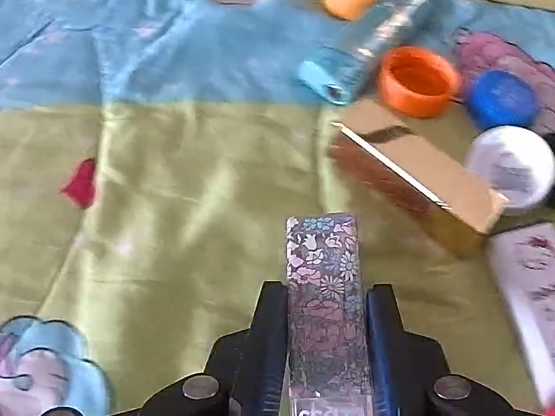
From what you can see, is the gold box at pixel column 456, row 207 narrow enough to fit between fingers opened to 0.04 m? Return a boolean.
true
which way does the gold box at pixel column 456, row 207 move in the image to get to the blue lid at pixel column 498, row 97, up or down?
up
i want the white lid at pixel column 511, row 159 where the gold box at pixel column 456, row 207 is. how far left/right, up/down and forward/back in camera terms? [metres]
left: 0.026 m, down: 0.016 m, back: 0.018 m
